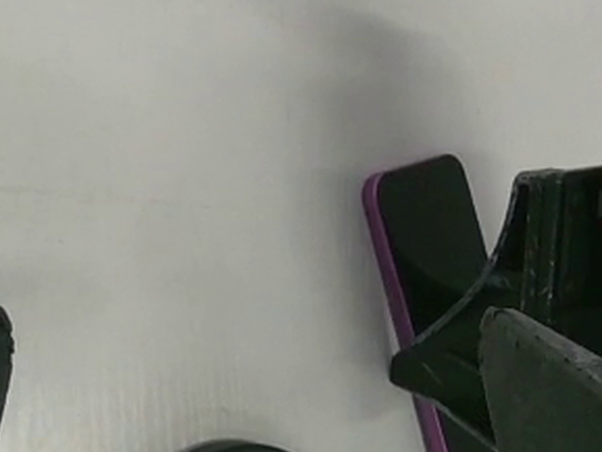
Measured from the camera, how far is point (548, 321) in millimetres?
268

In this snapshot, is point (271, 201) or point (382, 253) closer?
point (271, 201)

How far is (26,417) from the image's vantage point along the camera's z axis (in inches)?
9.35

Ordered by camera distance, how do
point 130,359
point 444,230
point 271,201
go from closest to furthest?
point 130,359
point 271,201
point 444,230

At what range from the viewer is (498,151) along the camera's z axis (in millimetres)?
437

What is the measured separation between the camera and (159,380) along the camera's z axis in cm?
27.1

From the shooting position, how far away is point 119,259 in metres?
0.27

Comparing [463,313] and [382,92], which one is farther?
[382,92]

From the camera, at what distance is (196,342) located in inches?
11.18

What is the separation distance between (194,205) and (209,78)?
5.0 cm

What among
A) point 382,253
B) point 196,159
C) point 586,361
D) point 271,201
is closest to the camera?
point 586,361

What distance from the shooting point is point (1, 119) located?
245 millimetres

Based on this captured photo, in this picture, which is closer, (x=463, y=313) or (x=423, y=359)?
(x=463, y=313)

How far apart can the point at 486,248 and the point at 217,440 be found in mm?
190

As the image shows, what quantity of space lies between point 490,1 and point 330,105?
0.16m

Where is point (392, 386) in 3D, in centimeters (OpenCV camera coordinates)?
(3.9, 6.9, 35.2)

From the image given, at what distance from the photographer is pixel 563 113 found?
1.614 feet

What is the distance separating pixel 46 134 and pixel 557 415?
191 mm

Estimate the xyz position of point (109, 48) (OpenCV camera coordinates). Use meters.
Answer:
(-0.066, -0.060, 0.276)

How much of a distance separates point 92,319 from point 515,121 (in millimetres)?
281

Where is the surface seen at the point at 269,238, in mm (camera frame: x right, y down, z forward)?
(-12, 5, 315)

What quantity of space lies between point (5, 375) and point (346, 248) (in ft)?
0.70

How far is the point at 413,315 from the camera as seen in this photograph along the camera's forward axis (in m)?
0.35
